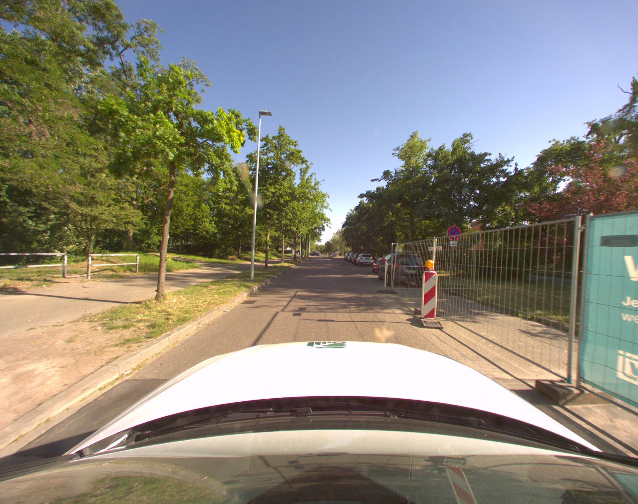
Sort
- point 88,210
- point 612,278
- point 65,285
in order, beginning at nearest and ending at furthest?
point 612,278
point 65,285
point 88,210

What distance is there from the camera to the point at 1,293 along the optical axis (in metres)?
6.49

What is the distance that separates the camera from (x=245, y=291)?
8.59m

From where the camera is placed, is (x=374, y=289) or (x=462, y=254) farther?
(x=462, y=254)

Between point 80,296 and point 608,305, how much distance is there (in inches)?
421

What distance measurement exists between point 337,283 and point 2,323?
10226 mm

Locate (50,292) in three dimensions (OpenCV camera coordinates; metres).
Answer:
(-7.92, 1.19, 6.93)

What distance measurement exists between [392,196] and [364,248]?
28.1m

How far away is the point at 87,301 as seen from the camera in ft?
20.4

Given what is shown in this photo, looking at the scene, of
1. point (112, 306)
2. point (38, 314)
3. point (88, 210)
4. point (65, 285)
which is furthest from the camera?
point (88, 210)

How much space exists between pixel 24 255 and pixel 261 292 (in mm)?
8234

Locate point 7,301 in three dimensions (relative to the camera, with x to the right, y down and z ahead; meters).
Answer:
(-7.61, 1.21, 5.75)

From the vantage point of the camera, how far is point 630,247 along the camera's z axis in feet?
7.40

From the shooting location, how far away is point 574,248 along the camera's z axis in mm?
2699

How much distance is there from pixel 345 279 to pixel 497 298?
741cm

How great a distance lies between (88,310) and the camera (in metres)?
5.50

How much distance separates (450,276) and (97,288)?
17576 millimetres

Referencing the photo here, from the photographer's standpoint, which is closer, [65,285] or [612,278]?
[612,278]

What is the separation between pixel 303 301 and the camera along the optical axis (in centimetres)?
755

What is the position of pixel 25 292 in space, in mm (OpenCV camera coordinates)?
(-8345, 1173, 6694)

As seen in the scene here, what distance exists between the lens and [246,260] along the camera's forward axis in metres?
31.7

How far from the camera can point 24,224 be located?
1357 centimetres

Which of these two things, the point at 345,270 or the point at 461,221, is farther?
the point at 345,270
